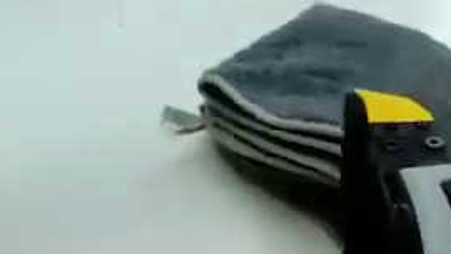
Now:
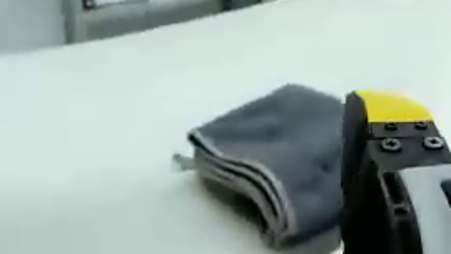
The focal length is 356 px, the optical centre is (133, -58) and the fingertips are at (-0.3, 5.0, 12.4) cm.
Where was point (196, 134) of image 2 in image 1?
[215, 80]
